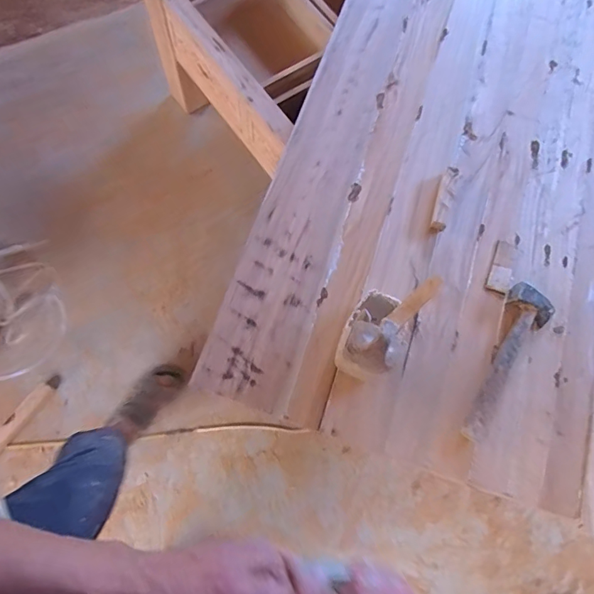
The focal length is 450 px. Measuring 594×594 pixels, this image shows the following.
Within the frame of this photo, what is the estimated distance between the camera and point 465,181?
981 millimetres

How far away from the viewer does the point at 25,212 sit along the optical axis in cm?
155.6

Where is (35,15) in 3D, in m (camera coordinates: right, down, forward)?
(-1.143, -1.230, 1.963)

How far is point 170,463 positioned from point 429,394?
0.777 m

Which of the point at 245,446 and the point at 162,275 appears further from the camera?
the point at 162,275

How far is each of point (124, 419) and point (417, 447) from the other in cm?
76.8

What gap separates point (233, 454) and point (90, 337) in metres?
0.545

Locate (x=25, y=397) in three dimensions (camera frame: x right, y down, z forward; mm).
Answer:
(-763, 283, 1263)

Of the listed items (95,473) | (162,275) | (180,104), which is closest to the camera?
(95,473)

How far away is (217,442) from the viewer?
1269 mm

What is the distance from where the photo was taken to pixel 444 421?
80.6 centimetres

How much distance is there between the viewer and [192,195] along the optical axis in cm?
151.1

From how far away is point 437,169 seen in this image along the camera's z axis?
988 millimetres

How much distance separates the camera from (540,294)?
87.7cm

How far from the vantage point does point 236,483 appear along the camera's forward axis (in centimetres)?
123.4

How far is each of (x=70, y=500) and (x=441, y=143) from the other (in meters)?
0.985

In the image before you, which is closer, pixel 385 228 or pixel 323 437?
pixel 385 228

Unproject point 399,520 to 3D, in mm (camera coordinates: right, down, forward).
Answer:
(277, 607, 1222)

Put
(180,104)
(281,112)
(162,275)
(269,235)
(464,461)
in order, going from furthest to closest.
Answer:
(180,104) → (162,275) → (281,112) → (269,235) → (464,461)

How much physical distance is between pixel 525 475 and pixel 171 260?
3.617 ft

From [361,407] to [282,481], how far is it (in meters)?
0.539

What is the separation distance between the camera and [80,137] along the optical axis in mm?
1578
